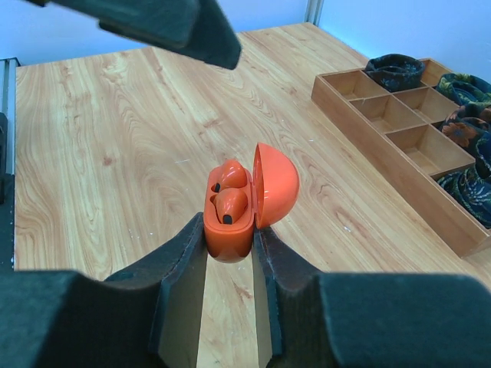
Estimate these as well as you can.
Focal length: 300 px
Width-wise, the seated earbud at (231, 201) comes in at 0.013 m.
The orange charging case at (273, 185) lies at roughly 0.111 m from the camera.
